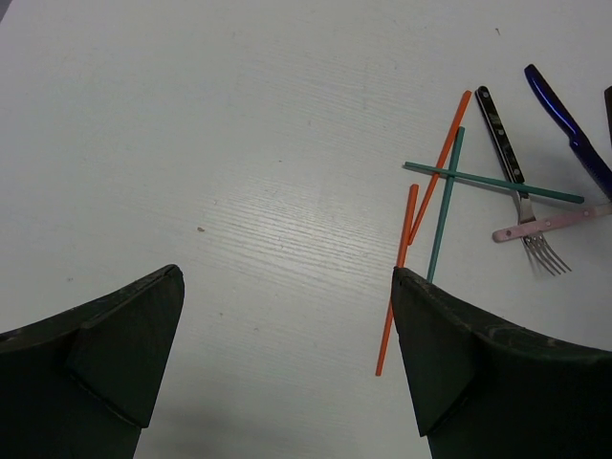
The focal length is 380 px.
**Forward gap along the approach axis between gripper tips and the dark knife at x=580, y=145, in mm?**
255 mm ahead.

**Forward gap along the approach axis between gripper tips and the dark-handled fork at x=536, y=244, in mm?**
153 mm ahead.

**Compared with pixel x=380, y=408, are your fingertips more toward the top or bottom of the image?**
The fingertips are closer to the top edge than pixel x=380, y=408.

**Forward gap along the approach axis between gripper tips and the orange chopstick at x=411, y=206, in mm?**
176 mm ahead.

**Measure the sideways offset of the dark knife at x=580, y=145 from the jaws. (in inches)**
I'd say 12.4 in to the right.

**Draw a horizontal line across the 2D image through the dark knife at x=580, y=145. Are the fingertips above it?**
No.

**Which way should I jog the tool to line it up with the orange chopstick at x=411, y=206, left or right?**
Right!

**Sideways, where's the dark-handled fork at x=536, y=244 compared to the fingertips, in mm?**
248 mm to the right to line up with the dark-handled fork at x=536, y=244.

